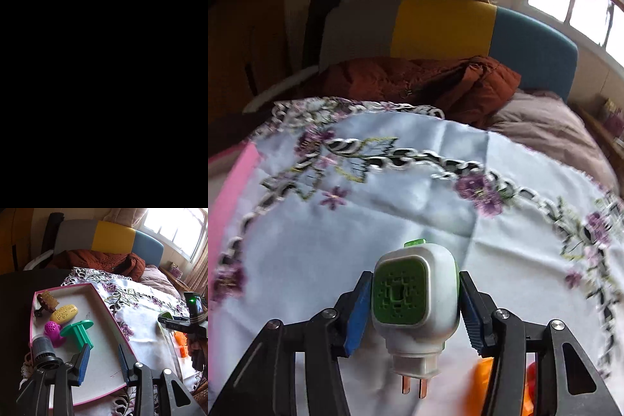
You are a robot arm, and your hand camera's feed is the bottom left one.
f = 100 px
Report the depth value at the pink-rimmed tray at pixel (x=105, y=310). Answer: 25.6 centimetres.
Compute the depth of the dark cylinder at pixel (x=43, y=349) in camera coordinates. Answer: 13.3 centimetres.
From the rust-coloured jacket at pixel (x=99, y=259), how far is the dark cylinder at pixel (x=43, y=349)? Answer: 74.2 centimetres.
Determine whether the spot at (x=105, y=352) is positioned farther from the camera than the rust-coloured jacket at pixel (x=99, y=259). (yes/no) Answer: No.
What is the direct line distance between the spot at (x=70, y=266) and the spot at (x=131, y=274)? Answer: 43.9 centimetres.
